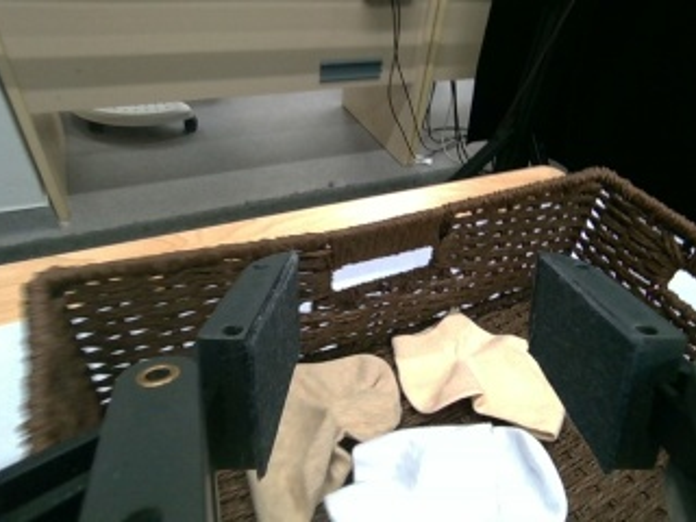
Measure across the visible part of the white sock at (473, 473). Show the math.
Physical size ≈ 11.0 cm
Edges: (353, 473), (557, 473)
Apparent size = 557 − 353 = 204 px
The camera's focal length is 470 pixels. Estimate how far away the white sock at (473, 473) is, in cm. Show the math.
Distance from the camera = focal length × physical size ÷ apparent size = 470 × 11.0 ÷ 204 = 25.3 cm
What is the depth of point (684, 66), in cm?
117.3
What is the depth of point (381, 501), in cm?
22.3
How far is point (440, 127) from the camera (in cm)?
188.9
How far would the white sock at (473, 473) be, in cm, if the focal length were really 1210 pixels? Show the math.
Distance from the camera = focal length × physical size ÷ apparent size = 1210 × 11.0 ÷ 204 = 65.2 cm
